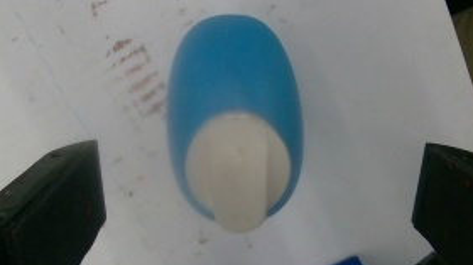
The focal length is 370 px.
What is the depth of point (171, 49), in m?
0.289
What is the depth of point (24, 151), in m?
0.308
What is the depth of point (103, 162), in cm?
31.0
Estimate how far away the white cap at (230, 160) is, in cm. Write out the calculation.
Physical size: about 3.2 cm
Endpoints: (200, 130), (273, 203)
Apparent size = sqrt((273 - 200)^2 + (203 - 130)^2) = 103 px
Distance = focal length * physical size / apparent size = 370 * 3.2 / 103 = 11.5 cm
